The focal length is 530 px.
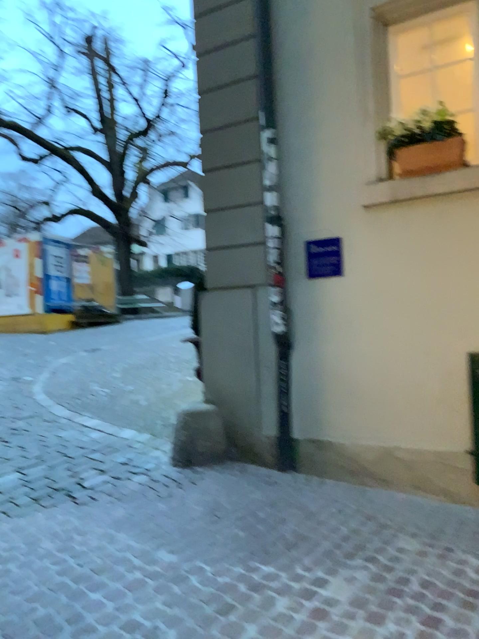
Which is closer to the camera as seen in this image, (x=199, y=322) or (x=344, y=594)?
(x=344, y=594)

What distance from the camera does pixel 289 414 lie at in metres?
3.98

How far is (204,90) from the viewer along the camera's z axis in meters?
4.31

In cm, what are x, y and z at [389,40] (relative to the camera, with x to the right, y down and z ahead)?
(106, -192, 376)

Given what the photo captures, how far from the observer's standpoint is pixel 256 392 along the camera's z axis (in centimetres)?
411

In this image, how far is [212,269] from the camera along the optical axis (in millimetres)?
4305

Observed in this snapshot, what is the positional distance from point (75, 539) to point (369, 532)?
1.59 m

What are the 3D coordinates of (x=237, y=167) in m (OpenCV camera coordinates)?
(-0.01, -1.14, 4.16)

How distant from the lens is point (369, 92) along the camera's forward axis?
145 inches

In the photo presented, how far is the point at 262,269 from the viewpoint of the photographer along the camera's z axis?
4.07 meters

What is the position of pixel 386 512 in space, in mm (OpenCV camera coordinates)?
(892, 1197, 3203)

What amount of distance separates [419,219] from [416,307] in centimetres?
57

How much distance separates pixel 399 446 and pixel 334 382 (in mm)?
613

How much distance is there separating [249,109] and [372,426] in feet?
8.27

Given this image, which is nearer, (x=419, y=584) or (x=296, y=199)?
(x=419, y=584)

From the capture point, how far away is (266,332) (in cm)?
404

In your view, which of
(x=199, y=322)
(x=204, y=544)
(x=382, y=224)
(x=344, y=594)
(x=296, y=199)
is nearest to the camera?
(x=344, y=594)

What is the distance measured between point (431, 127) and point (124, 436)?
11.3 feet

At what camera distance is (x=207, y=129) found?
170 inches

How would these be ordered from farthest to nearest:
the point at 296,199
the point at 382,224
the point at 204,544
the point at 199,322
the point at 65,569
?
the point at 199,322 > the point at 296,199 > the point at 382,224 > the point at 204,544 > the point at 65,569

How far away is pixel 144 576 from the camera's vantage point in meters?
2.47

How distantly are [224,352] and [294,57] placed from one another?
7.42ft

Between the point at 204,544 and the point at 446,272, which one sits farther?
the point at 446,272
